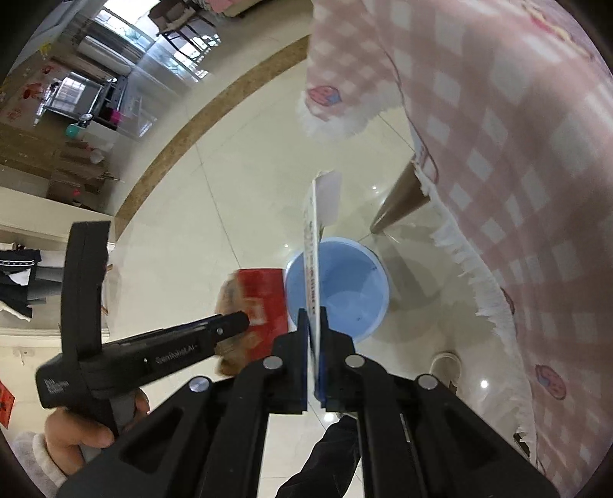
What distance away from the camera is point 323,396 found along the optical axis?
0.234 feet

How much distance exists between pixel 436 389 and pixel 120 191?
7.544 feet

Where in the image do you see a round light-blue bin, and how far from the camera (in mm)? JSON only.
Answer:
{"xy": [345, 291], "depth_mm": 742}

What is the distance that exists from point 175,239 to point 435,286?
1199 mm

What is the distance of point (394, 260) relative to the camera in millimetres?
728

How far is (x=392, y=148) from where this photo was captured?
0.767 meters

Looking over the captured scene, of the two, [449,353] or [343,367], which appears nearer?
[343,367]

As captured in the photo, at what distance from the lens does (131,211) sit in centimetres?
135.2

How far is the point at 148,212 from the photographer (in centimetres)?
124.2

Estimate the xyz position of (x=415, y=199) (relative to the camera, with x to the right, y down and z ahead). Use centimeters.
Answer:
(16.9, -9.1, 34.0)

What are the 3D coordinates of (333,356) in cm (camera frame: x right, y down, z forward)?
(1.0, 4.0, 8.7)

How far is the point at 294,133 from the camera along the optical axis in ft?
3.004

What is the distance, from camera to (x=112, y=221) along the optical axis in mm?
1466

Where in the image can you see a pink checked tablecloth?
[517,161]

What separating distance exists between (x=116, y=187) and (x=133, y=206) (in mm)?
592

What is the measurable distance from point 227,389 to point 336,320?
666 mm

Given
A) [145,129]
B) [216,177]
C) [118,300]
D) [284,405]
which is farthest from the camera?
[145,129]

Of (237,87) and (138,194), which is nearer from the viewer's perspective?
(237,87)

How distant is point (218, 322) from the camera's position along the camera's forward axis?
15.0cm
